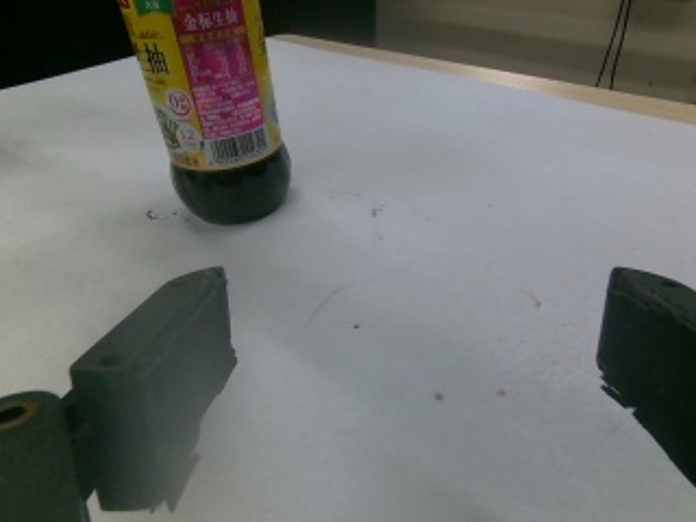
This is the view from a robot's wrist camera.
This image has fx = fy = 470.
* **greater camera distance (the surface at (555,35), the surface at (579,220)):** the surface at (555,35)
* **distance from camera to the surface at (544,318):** 19 cm
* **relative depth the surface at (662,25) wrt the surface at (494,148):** 84 cm
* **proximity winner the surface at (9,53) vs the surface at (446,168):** the surface at (446,168)
